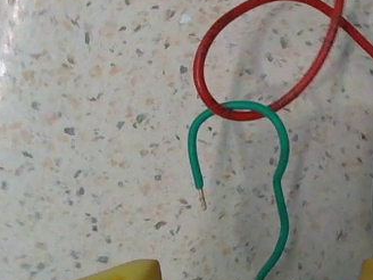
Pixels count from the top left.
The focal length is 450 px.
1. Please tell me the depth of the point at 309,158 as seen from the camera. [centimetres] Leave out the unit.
17
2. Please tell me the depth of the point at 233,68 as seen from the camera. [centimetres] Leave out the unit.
16
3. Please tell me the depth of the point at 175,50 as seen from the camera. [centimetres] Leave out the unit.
16
